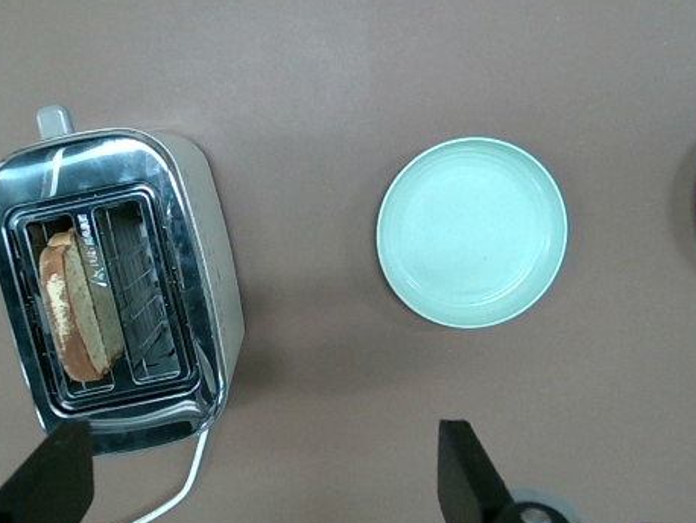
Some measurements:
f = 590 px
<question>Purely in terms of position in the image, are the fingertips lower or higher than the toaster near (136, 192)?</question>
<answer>lower</answer>
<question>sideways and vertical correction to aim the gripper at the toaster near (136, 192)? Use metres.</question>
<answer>left: 0.114 metres; up: 0.052 metres</answer>
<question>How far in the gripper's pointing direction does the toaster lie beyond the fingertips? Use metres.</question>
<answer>about 0.274 metres</answer>
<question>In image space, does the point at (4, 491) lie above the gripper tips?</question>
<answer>no</answer>
